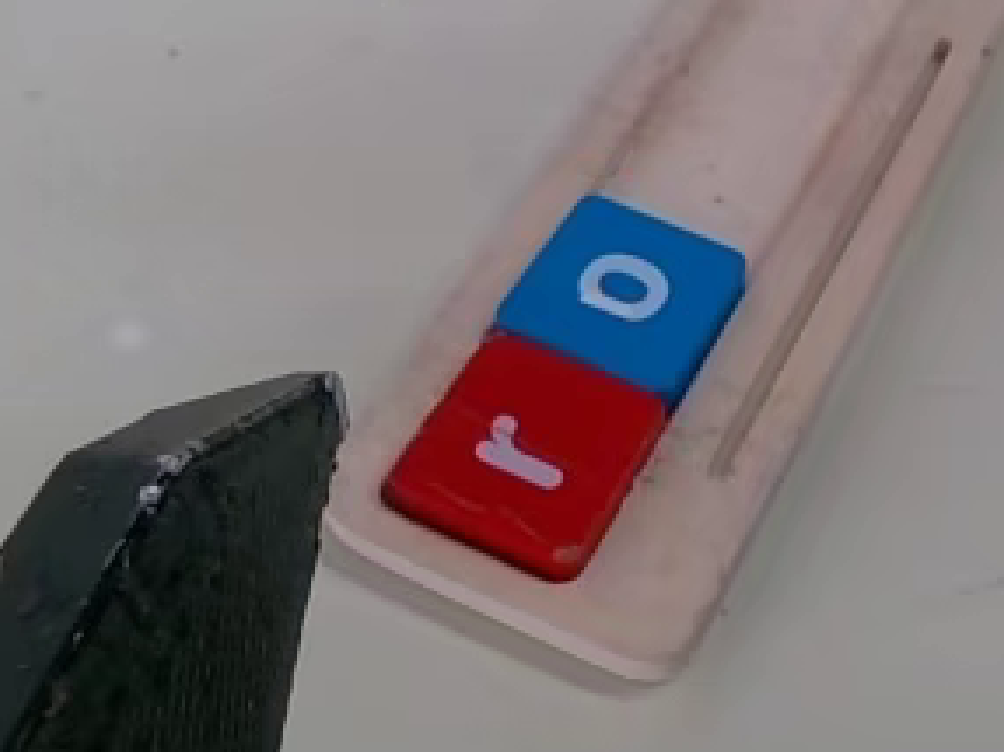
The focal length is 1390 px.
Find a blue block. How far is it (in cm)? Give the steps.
Pixel: (631, 295)
Edge pixels: (540, 254), (715, 334)
Span in the image = √((715 - 540)² + (334 - 254)²) = 192 px
True span ≈ 3.0 cm
Distance = focal length · true span / span in the image = 1390 · 3.0 / 192 = 21.7 cm
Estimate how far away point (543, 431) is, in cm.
19.7
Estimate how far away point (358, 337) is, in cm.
20.6
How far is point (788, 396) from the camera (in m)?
0.205
